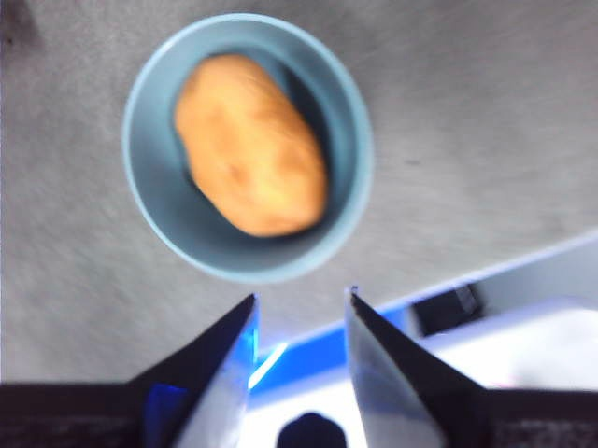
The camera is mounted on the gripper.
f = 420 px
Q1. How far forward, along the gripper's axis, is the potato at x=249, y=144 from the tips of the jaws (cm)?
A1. 8.8 centimetres.

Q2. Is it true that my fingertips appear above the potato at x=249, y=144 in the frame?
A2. No.

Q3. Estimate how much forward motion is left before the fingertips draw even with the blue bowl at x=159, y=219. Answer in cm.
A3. 9.9 centimetres.

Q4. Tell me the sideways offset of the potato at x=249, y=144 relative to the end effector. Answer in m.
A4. 0.027 metres to the left.

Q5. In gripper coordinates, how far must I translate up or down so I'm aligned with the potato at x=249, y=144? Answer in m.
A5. 0.034 metres up.

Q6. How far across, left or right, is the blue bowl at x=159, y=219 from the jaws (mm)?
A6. 80 millimetres to the left.

